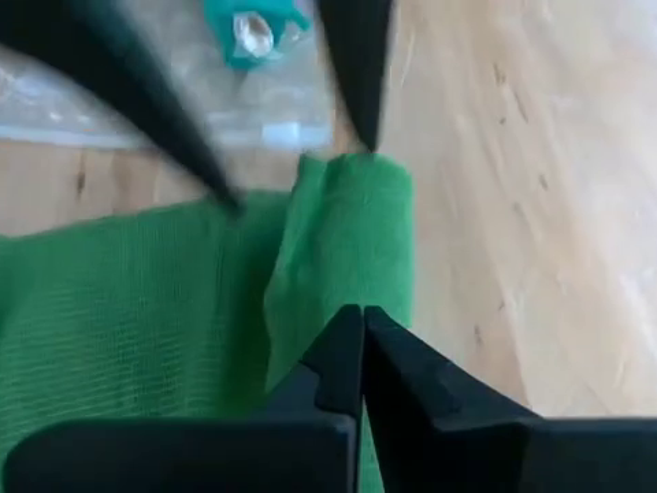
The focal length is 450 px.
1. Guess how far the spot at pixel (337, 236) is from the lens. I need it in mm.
136 millimetres
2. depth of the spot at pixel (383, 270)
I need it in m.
0.132 metres
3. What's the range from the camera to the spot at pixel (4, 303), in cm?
15.3 centimetres
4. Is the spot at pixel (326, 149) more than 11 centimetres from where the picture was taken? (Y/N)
Y
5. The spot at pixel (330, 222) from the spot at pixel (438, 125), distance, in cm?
8.5 centimetres
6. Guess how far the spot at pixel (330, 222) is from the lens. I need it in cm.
13.9 centimetres
